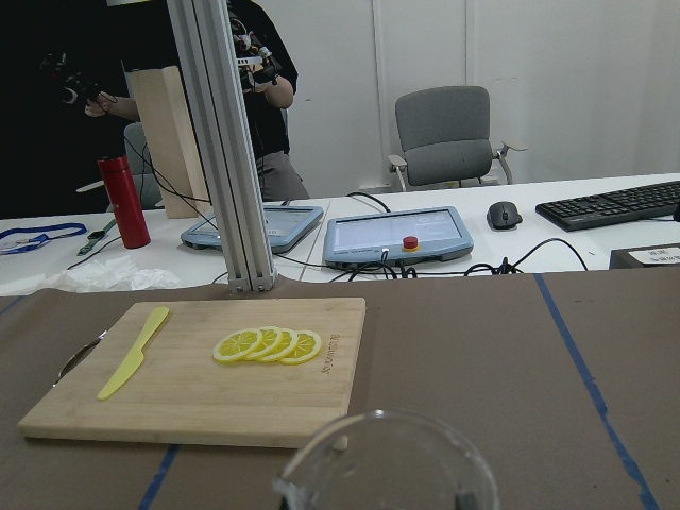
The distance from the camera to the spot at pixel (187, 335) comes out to 603 millimetres.
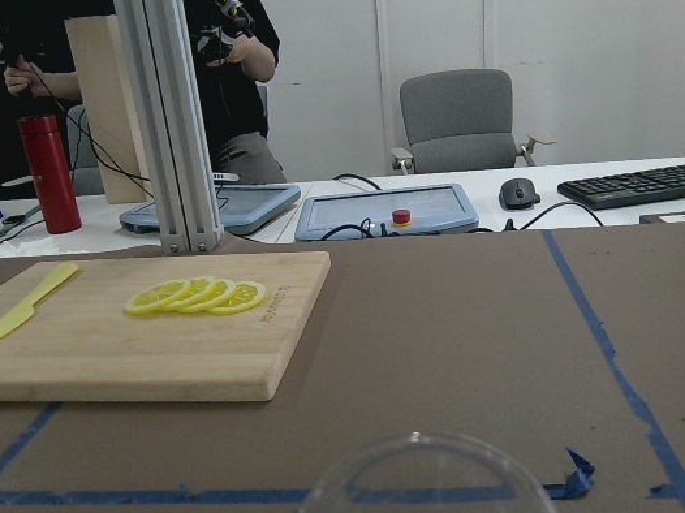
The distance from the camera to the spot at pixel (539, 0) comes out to 2304 millimetres.
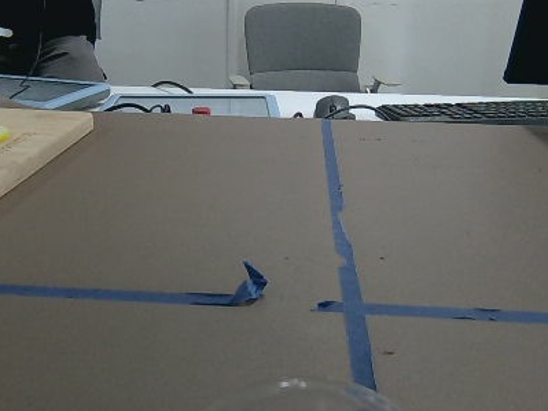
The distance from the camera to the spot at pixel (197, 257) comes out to 365 millimetres.
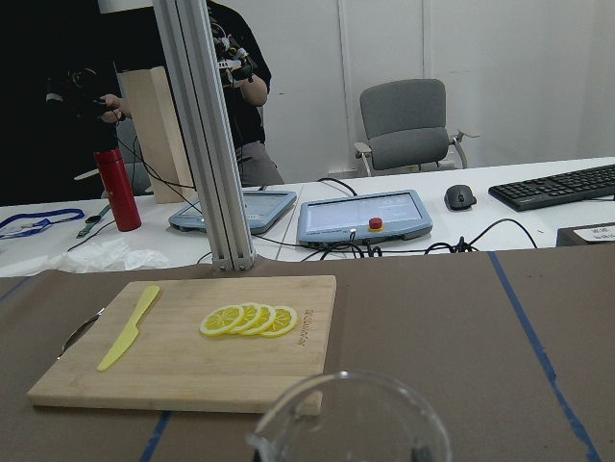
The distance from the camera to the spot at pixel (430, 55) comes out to 2337 millimetres.
